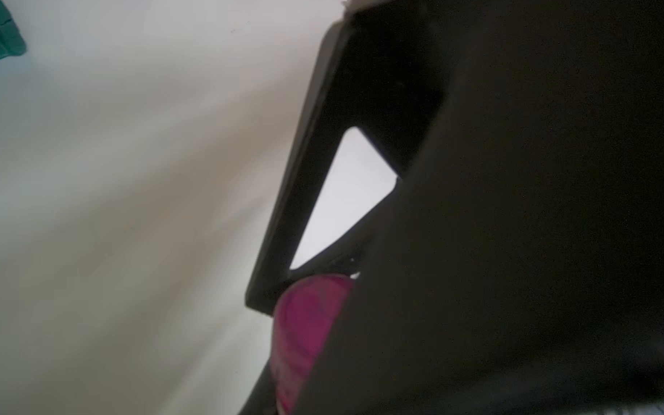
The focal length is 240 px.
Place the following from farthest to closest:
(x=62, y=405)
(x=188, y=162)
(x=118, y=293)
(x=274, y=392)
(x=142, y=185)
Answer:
1. (x=188, y=162)
2. (x=142, y=185)
3. (x=118, y=293)
4. (x=62, y=405)
5. (x=274, y=392)

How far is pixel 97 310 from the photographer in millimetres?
143

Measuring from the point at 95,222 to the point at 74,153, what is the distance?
59 mm

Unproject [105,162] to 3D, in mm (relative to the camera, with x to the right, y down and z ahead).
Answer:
(-172, -32, 183)

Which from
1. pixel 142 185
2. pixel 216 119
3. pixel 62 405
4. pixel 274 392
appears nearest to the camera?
pixel 274 392

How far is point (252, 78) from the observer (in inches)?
10.85

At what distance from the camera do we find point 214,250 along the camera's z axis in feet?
0.586

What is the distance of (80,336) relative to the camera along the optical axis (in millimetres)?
136

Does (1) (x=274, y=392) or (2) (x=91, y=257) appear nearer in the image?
(1) (x=274, y=392)

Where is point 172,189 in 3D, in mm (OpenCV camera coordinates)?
(-125, -13, 190)

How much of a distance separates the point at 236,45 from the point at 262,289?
31.1cm

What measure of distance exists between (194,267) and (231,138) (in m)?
0.117

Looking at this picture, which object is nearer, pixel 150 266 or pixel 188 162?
pixel 150 266

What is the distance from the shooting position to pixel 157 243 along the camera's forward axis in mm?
169

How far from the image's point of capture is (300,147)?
6.8cm

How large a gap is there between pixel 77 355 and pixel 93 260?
0.050m

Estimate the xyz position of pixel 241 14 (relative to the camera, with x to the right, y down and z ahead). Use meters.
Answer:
(-0.124, -0.248, 0.327)

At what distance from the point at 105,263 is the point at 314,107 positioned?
17.7 centimetres

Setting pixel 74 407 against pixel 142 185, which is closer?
pixel 74 407

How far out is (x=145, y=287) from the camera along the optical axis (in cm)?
15.5

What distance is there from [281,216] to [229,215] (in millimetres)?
133

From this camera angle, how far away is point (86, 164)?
17.8 centimetres

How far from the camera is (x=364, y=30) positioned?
56 millimetres
